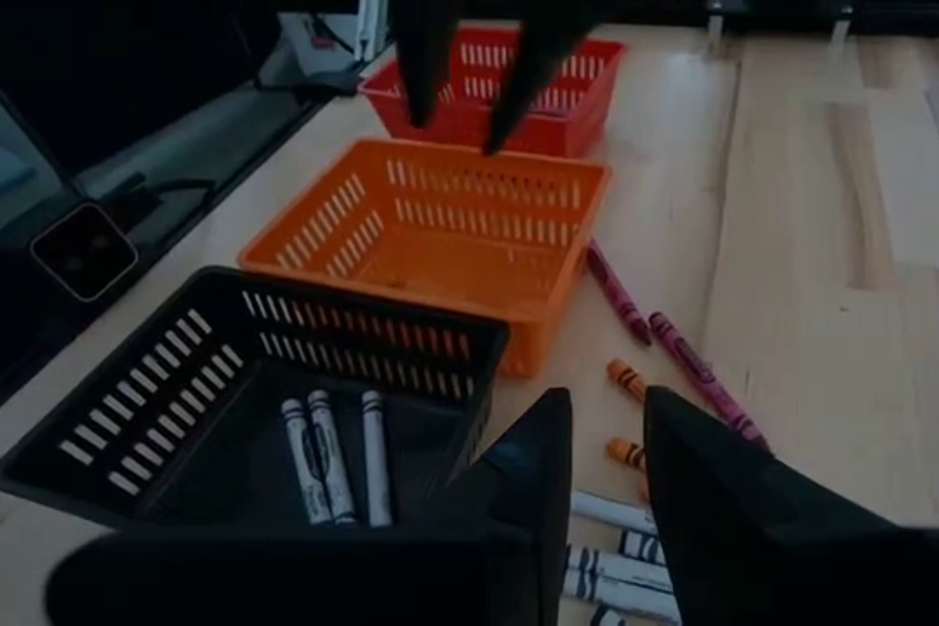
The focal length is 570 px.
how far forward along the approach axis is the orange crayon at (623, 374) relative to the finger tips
14.0cm
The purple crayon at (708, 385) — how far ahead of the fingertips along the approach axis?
13.3cm
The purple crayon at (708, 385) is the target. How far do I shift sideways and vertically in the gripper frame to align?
Right 5.9cm, then down 6.4cm
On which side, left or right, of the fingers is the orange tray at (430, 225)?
Left
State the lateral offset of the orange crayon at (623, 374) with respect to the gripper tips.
Right 2.1cm
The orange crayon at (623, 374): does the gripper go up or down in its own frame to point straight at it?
Down
